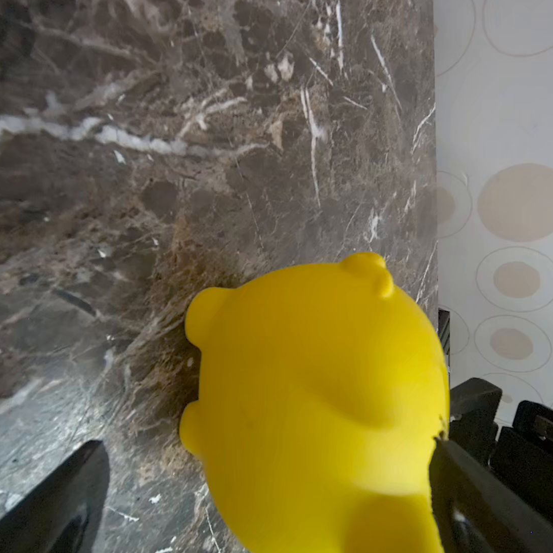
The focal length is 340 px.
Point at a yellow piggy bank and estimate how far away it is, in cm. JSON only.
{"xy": [318, 415], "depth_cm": 10.5}
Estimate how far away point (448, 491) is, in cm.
8.7
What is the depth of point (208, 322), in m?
0.147
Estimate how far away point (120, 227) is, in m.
0.128
